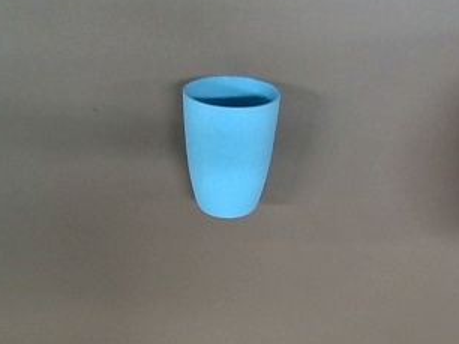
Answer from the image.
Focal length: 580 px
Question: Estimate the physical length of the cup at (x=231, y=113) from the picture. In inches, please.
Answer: I'd put the cup at (x=231, y=113) at 4.7 inches.

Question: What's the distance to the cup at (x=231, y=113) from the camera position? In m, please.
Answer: The cup at (x=231, y=113) sits about 0.447 meters away.

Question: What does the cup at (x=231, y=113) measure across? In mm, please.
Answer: 70 millimeters

